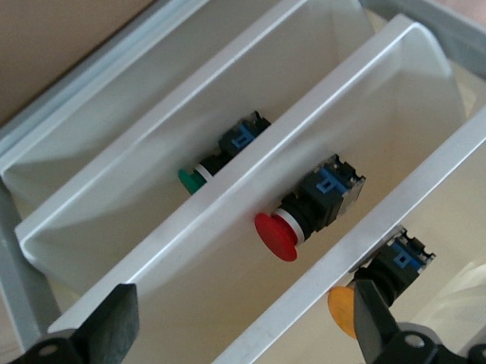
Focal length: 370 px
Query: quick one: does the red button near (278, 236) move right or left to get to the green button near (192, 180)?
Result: Left
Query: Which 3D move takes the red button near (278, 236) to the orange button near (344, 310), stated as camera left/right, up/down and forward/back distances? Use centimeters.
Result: Right: 4.1 centimeters, down: 4.5 centimeters and back: 0.8 centimeters
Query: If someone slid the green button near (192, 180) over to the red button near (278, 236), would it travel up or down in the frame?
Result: Down
